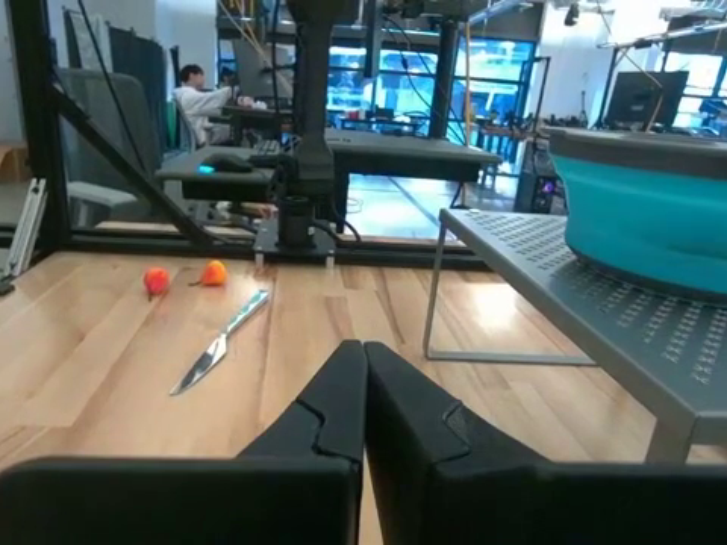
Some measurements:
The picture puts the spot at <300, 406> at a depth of 7.2 centimeters.
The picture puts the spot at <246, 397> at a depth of 41.4 centimeters.
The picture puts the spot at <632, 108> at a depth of 381.1 centimeters.
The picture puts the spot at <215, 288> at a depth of 62.7 centimeters.
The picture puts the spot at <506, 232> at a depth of 39.9 centimeters.
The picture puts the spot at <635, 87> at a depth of 378.7 centimeters.
